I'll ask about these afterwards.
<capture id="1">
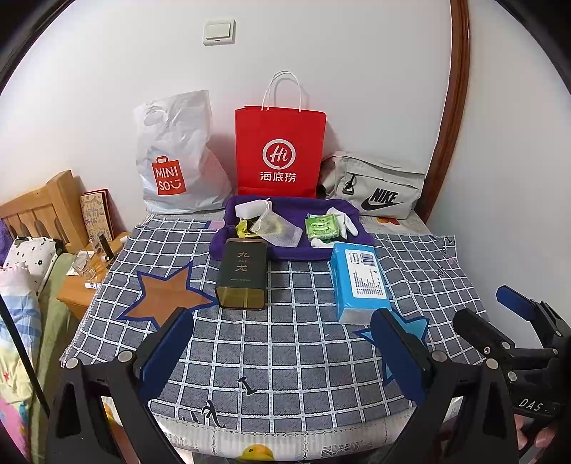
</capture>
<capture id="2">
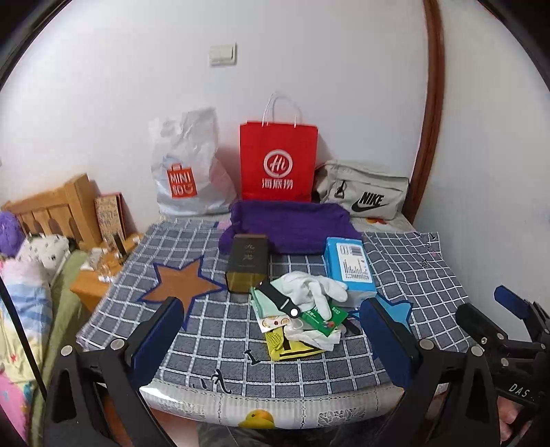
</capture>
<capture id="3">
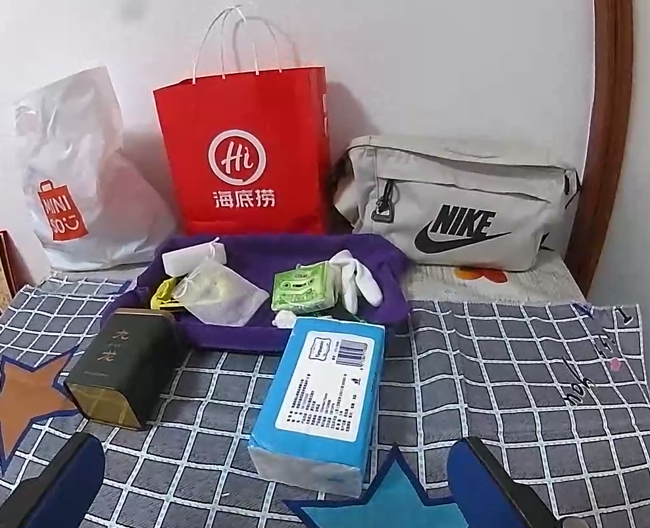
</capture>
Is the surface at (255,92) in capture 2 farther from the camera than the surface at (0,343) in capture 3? yep
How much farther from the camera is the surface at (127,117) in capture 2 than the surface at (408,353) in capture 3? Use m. 0.12 m
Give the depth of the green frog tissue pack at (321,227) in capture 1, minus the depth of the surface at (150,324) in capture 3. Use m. 0.11 m
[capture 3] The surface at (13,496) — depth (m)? ~0.06 m
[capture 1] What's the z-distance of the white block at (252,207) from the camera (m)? ~0.51 m
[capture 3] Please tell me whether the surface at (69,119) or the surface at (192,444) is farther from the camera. the surface at (69,119)
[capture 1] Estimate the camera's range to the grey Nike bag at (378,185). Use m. ~0.58 m
